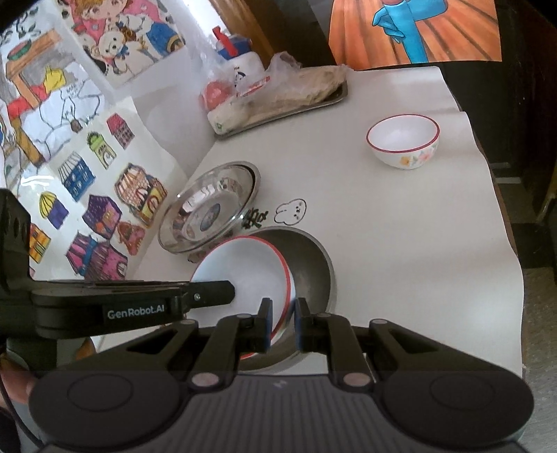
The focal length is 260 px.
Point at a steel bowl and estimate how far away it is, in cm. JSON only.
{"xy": [209, 211], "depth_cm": 36.6}
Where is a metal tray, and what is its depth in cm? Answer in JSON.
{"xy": [341, 92], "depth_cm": 42.4}
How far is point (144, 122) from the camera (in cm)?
39.3
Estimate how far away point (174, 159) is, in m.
0.45
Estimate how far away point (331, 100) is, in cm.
41.7
